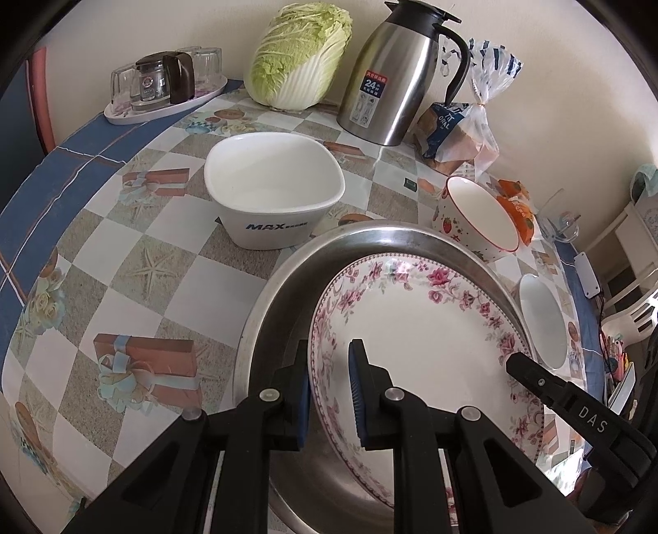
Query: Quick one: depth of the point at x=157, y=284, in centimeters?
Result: 17 centimeters
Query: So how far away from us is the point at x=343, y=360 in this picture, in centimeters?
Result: 14 centimeters
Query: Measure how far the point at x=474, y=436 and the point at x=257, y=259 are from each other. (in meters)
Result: 0.20 meters
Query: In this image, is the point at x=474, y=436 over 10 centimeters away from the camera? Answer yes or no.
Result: no
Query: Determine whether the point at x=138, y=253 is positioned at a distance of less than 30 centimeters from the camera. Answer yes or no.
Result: yes
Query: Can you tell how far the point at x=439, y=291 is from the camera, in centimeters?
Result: 18 centimeters
